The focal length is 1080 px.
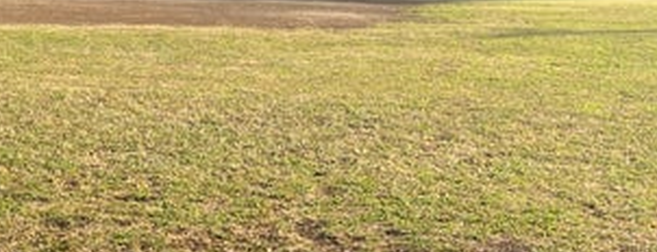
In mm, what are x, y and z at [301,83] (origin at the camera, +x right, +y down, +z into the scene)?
(-229, -352, 8973)

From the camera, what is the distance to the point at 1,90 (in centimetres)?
788

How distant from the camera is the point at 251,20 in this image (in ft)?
55.5

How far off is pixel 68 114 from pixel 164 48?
4544mm

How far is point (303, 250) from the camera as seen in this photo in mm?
4384

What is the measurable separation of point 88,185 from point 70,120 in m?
1.69

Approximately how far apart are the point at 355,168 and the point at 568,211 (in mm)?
1199

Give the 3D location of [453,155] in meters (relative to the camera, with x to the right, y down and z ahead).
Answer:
(0.70, 0.16, 6.23)

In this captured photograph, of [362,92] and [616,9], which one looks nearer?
[362,92]

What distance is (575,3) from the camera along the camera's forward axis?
24.7 meters

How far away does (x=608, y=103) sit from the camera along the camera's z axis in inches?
331

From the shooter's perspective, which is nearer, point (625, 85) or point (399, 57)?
point (625, 85)

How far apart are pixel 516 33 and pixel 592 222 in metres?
10.3

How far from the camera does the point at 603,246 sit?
457 centimetres

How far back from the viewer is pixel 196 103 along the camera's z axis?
7.66 metres

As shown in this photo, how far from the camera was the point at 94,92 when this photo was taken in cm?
798

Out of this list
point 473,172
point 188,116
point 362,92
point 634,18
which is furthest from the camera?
point 634,18

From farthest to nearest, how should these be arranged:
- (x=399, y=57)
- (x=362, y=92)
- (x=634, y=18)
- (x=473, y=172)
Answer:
(x=634, y=18) → (x=399, y=57) → (x=362, y=92) → (x=473, y=172)

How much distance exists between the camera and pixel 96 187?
515 centimetres

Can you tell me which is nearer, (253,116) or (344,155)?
(344,155)

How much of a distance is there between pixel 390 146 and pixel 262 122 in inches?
39.5

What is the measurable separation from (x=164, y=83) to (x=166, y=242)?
437 centimetres

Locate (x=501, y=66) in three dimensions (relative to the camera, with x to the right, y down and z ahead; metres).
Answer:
(1.66, -0.59, 10.71)
